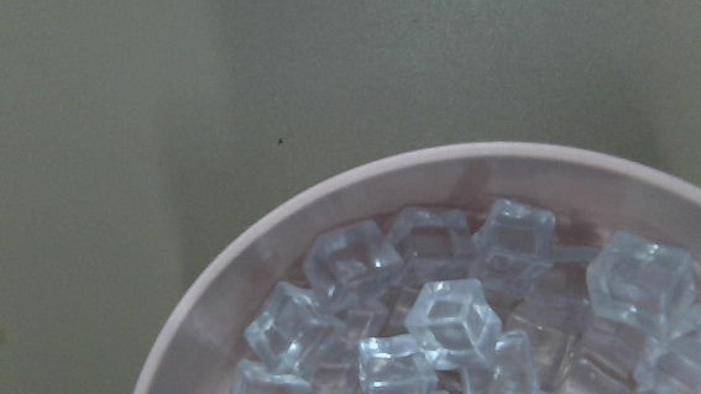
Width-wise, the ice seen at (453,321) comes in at 24 millimeters.
